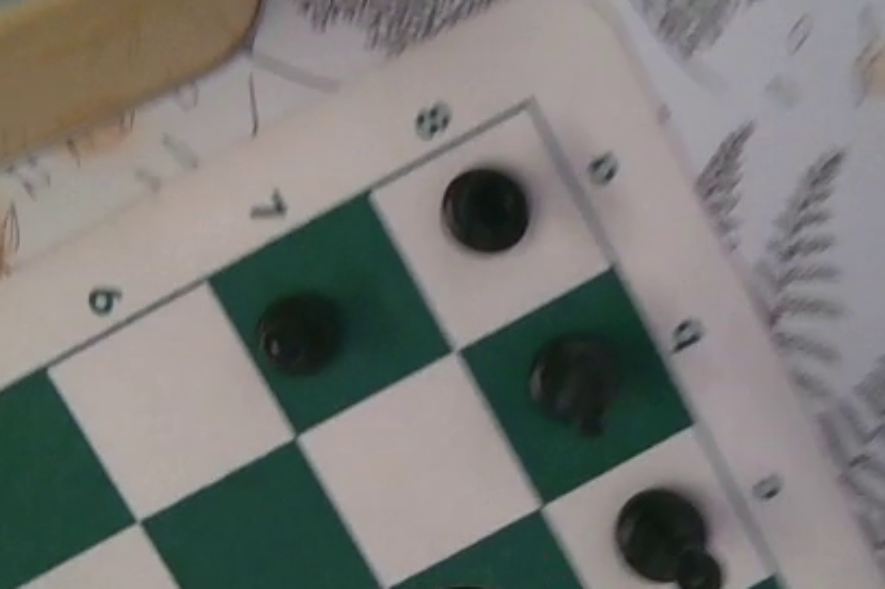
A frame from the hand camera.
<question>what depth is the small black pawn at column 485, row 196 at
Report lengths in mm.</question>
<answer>around 182 mm</answer>
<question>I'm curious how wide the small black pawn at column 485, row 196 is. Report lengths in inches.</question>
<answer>around 0.7 in</answer>
